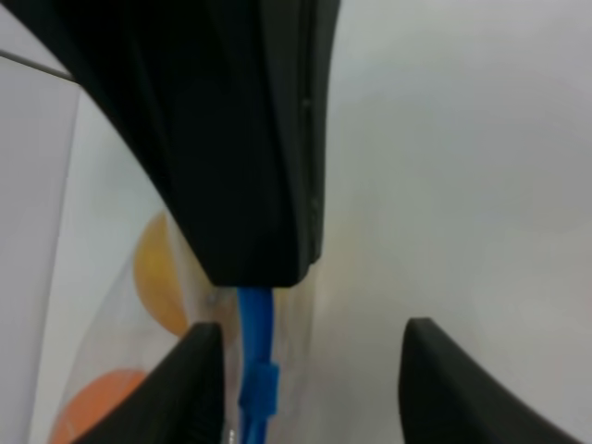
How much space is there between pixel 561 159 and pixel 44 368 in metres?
0.416

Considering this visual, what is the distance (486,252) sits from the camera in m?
0.227

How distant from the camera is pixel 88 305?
42.9 centimetres

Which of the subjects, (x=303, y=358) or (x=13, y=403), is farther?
(x=13, y=403)

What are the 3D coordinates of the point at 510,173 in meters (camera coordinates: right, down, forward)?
(0.083, -0.021, 0.225)

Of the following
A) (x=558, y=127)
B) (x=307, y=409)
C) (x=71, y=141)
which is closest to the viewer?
(x=558, y=127)

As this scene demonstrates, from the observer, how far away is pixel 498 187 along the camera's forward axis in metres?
0.228

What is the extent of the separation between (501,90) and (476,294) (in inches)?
3.33

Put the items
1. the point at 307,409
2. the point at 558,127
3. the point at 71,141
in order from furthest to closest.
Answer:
the point at 71,141
the point at 307,409
the point at 558,127

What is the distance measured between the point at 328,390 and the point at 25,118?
1.132 ft

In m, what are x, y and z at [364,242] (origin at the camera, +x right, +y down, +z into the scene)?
(0.030, 0.008, 0.267)

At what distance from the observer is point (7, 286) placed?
448 mm

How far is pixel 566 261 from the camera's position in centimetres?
20.7

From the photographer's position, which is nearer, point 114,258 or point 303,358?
point 303,358

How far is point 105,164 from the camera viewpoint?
444 mm

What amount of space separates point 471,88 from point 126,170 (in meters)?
0.273

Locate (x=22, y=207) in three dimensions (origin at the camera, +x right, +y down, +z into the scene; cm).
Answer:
(-22.4, -1.4, 45.6)

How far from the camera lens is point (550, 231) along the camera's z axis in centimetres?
21.2

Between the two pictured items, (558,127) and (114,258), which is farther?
(114,258)

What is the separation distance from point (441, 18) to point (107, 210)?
0.287 metres

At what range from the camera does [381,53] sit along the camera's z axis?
0.279 metres

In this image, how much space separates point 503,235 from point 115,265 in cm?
28.9

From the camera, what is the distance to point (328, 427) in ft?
0.856
